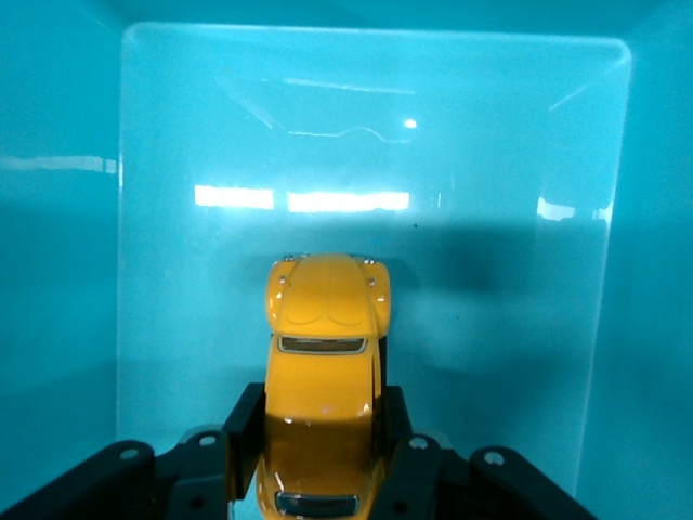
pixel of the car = (325, 369)
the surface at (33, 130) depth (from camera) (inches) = 5.8
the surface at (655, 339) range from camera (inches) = 6.0
